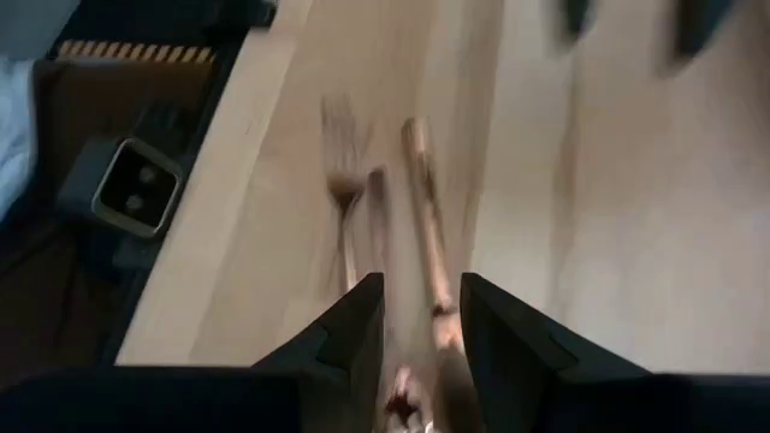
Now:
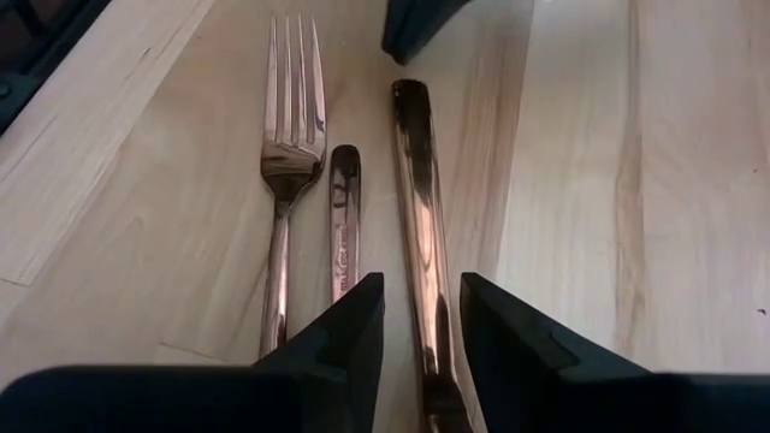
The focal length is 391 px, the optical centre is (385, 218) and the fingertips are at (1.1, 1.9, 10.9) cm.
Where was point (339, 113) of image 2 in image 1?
[370, 150]
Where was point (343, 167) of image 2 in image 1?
[376, 186]
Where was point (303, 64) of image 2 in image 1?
[346, 121]
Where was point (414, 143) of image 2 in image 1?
[421, 165]
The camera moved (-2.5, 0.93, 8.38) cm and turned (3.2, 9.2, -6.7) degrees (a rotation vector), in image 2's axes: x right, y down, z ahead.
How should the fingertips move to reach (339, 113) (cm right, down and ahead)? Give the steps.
Same point in image 1: (370, 150)
Lens distortion: small
Without the rotation = (370, 150) rotated by (-3.2, -9.2, 6.7) degrees = (314, 166)
Disparity in y = 166 - 113 = 53 px
Pixels from centre = 166 - 218 = -52 px
Depth = (focal length * move down - pixels from centre * move ahead) / disparity = (391 * 0.93 - (-52) * 8.38) / 53 = (363.63 - (-435.76)) / 53 = 799.39 / 53 = 15.1 cm
Right of the camera = (x - centre x) * depth / focal length = (339 - 385) * 15.1 / 391 = -1.8 cm
Down from the camera = (y - centre y) * depth / focal length = (113 - 218) * 15.1 / 391 = -4.1 cm
Offset = (right, down, depth) - fingertips = (-1.8, -4.1, 15.1) - (1.1, 1.9, 10.9) = (-2.9, -6.0, 4.2) cm
Between the fingers? no
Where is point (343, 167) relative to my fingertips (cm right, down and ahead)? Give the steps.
Same point in image 1: (376, 186)
Lens distortion: small
Without the rotation = (376, 186) rotated by (-3.2, -9.2, 6.7) degrees = (315, 203)
Disparity in y = 203 - 167 = 36 px
Pixels from centre = 203 - 218 = -15 px
Depth = (focal length * move down - pixels from centre * move ahead) / disparity = (391 * 0.93 - (-15) * 8.38) / 36 = (363.63 - (-125.7)) / 36 = 489.33 / 36 = 13.6 cm
Right of the camera = (x - centre x) * depth / focal length = (343 - 385) * 13.6 / 391 = -1.5 cm
Down from the camera = (y - centre y) * depth / focal length = (167 - 218) * 13.6 / 391 = -1.8 cm
Offset = (right, down, depth) - fingertips = (-1.5, -1.8, 13.6) - (1.1, 1.9, 10.9) = (-2.6, -3.7, 2.7) cm
Between the fingers? no
